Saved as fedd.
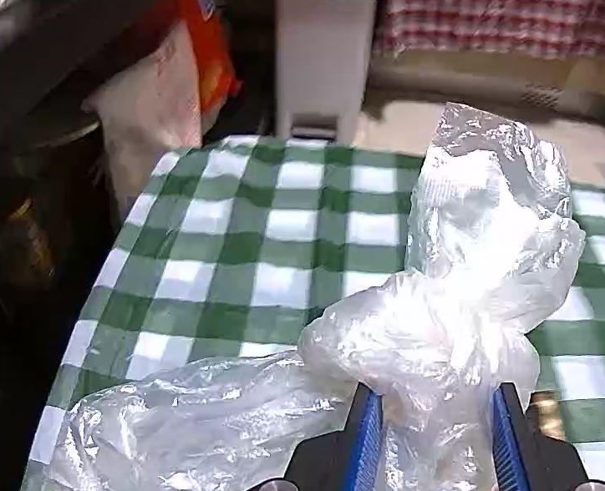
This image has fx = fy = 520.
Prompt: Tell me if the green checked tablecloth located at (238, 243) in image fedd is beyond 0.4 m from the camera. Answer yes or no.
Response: no

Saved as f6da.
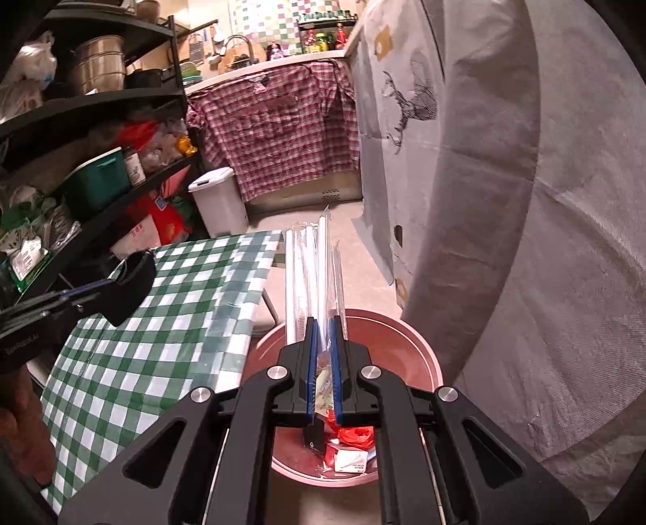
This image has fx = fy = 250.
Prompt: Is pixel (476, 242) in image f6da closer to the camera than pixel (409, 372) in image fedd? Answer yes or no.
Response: no

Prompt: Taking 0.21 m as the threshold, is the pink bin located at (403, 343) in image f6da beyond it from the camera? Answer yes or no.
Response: yes

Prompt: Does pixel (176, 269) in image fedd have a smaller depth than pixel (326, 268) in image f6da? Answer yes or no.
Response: no

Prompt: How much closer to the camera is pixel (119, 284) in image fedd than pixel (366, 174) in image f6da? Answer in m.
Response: 0.630

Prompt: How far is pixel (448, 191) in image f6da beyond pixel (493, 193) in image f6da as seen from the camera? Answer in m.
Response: 0.048

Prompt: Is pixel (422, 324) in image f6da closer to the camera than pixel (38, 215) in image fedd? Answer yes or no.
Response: yes

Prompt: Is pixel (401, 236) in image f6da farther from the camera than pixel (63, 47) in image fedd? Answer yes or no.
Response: yes

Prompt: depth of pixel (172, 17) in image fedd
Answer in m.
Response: 0.617

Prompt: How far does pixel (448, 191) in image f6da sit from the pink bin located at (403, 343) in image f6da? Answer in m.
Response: 0.209

